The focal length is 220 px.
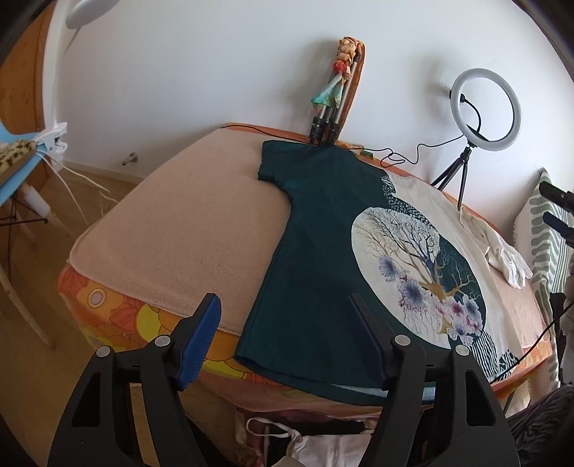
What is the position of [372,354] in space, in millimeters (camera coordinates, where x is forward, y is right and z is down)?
(71, 34, 44)

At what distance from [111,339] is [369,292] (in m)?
0.273

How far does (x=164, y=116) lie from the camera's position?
619 millimetres

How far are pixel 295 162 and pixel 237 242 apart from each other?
9.32 inches

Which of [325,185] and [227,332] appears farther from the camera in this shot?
[325,185]

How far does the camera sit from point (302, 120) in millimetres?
590

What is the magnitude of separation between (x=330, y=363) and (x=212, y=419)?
0.376 m

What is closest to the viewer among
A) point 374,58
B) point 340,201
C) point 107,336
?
point 107,336

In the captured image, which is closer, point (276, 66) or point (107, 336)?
point (107, 336)

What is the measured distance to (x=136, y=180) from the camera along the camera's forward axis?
2.694 feet

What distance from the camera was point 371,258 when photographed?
26.3 centimetres

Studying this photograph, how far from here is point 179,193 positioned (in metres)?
0.289

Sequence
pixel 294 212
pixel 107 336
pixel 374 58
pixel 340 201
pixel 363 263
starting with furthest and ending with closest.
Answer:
1. pixel 374 58
2. pixel 340 201
3. pixel 294 212
4. pixel 363 263
5. pixel 107 336

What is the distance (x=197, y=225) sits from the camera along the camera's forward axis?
0.824 ft

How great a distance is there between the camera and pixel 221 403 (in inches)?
14.13

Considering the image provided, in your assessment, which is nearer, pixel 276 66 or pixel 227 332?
pixel 227 332

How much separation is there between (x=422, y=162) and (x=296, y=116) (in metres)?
0.438

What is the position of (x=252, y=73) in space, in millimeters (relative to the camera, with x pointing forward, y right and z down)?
(507, -90, -482)

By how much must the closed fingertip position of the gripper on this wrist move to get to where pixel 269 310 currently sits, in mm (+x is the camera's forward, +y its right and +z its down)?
(51, -12, 27)

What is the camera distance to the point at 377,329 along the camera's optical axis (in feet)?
0.256

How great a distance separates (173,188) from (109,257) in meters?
0.145

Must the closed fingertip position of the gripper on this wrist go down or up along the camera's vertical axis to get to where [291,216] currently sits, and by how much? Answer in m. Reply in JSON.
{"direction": "up", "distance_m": 0.063}

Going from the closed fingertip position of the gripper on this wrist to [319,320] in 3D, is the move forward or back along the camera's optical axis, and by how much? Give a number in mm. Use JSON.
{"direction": "forward", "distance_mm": 55}

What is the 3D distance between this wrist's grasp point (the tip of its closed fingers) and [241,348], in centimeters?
6.2

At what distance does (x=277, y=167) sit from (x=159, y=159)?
636 millimetres

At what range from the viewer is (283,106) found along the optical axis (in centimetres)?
56.8

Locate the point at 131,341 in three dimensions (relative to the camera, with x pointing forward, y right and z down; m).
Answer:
(0.145, -0.134, 0.090)
